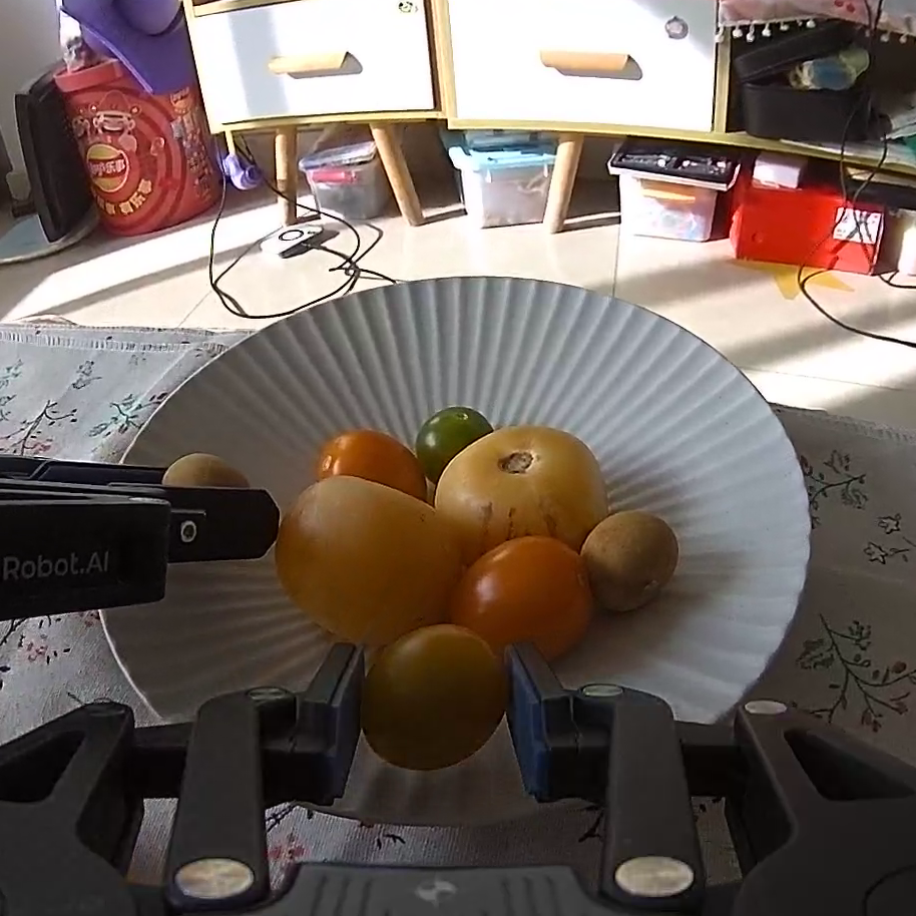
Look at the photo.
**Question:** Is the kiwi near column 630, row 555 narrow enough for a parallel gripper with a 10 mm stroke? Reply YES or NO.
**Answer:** NO

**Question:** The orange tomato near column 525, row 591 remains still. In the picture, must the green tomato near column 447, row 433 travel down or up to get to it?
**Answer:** down

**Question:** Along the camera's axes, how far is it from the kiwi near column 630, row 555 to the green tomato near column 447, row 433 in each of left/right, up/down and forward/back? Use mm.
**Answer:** 45 left; 34 up; 57 forward

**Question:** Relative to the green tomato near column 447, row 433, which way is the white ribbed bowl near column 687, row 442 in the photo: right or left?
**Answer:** right

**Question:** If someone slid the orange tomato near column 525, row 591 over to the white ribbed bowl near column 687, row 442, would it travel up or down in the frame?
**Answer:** up

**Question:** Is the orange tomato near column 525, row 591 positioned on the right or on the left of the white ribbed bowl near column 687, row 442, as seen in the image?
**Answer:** left

